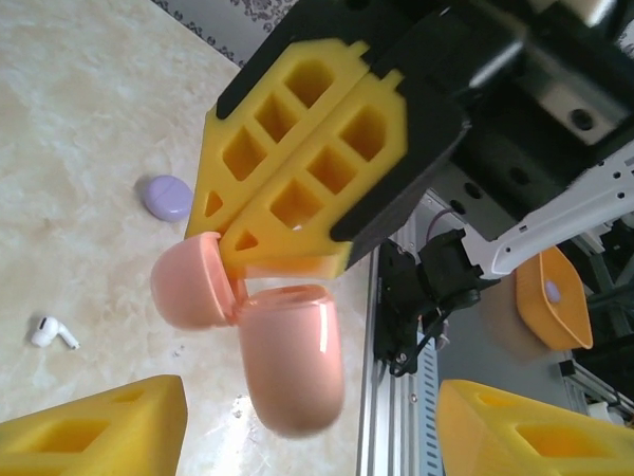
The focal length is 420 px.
<question>Estimate the real-world distance between pixel [530, 134] and pixel [459, 261].</question>
<answer>15.2 inches</answer>
<question>Estimate the real-world distance between pixel [571, 374] and pixel [448, 142].</question>
<answer>36.1 inches</answer>
<question>Estimate the real-world distance between pixel [291, 119] and pixel [350, 261].</question>
<answer>1.5 inches</answer>
<question>Estimate the distance between the camera and pixel [125, 67].</question>
<answer>18.9 inches</answer>
